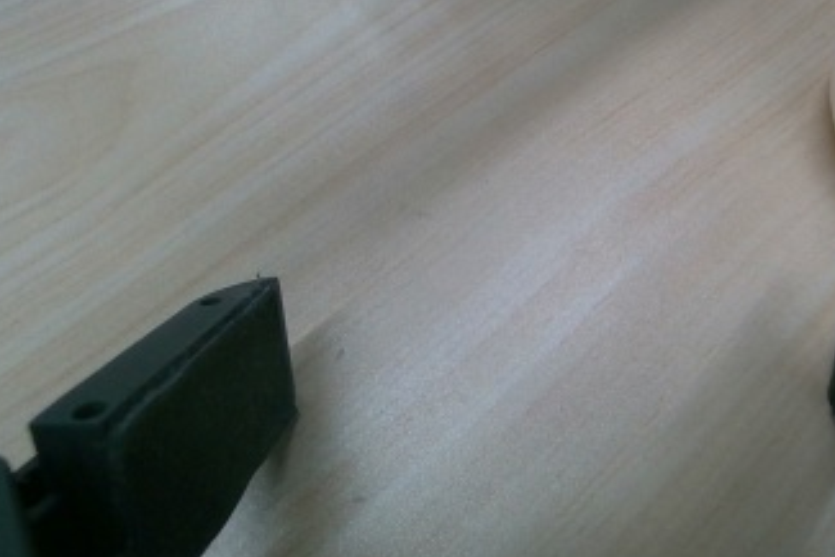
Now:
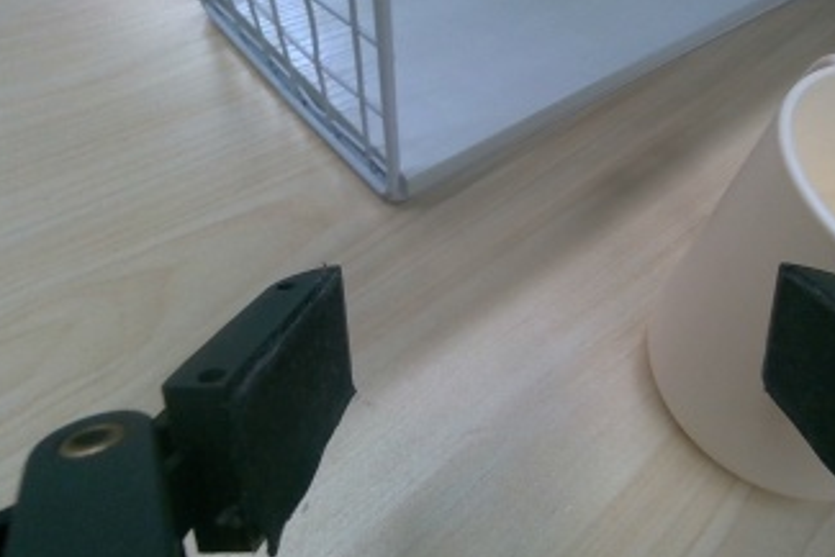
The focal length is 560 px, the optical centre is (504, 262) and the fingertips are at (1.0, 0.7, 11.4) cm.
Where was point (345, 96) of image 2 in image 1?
out of view
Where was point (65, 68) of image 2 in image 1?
out of view
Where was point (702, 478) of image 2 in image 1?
out of view
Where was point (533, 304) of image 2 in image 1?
[645, 75]
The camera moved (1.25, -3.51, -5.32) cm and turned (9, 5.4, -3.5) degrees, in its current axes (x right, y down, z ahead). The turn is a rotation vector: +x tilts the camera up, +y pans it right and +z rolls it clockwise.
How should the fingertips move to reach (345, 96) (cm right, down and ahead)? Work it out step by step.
In image 1: out of view, so can't triangulate
Estimated depth ≈ 22.1 cm
Right of the camera = (x - centre x) * depth / focal length = (345 - 504) * 22.1 / 560 = -6.3 cm
Down from the camera = (y - centre y) * depth / focal length = (96 - 262) * 22.1 / 560 = -6.6 cm
Offset = (right, down, depth) - fingertips = (-6.3, -6.6, 22.1) - (1.0, 0.7, 11.4) = (-7.3, -7.3, 10.7) cm
Between the fingers? no
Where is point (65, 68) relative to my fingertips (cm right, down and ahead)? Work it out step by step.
In image 1: out of view, so can't triangulate
Estimated depth ≈ 23.2 cm
Right of the camera ≈ -18.4 cm
Down from the camera ≈ -8.2 cm
Offset = (right, down, depth) - fingertips = (-18.4, -8.2, 23.2) - (1.0, 0.7, 11.4) = (-19.4, -8.9, 11.8) cm
Between the fingers? no
